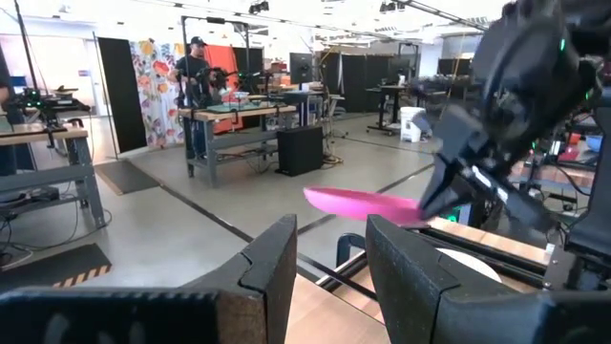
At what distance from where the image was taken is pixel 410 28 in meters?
5.513

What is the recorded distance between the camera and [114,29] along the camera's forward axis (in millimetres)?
4961

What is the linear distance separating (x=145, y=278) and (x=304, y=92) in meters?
3.203

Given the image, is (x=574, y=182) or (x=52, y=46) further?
(x=52, y=46)

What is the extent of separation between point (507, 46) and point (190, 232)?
8.839ft

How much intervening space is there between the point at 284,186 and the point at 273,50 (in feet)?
9.680

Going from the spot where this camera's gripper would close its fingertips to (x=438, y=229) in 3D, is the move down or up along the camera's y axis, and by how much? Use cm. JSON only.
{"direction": "down", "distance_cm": 13.1}

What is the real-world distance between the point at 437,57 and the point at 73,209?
238.59 inches

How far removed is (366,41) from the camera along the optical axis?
5.709 meters

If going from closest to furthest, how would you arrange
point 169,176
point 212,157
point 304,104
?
point 212,157
point 169,176
point 304,104

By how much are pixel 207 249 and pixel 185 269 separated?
0.275m

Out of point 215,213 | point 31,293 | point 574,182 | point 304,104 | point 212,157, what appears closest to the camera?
point 31,293

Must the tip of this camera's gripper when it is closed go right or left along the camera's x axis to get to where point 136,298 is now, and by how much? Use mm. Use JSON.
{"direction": "left", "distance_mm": 29}

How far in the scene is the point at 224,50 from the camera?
15.150 feet

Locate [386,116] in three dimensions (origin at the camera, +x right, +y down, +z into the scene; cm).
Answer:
(166.4, -123.8, 652.8)

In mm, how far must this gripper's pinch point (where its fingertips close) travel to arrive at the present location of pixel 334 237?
2518

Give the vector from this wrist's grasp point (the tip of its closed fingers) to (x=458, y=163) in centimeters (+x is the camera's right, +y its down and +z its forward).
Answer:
(15.5, -3.1, 22.7)

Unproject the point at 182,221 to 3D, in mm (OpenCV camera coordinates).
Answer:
(-1140, 425, 2822)

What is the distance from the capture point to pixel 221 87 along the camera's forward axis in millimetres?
3609

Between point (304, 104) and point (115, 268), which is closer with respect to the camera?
point (115, 268)

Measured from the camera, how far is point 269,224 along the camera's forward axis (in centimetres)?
278.1

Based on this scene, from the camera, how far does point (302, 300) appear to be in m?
0.379

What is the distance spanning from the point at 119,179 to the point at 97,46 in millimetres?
2156

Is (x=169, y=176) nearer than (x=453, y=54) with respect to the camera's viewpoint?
Yes

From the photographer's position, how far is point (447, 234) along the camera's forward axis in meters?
0.807

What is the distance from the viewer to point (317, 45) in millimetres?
5633

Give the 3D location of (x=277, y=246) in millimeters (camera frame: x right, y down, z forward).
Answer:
(-8, 18, 78)
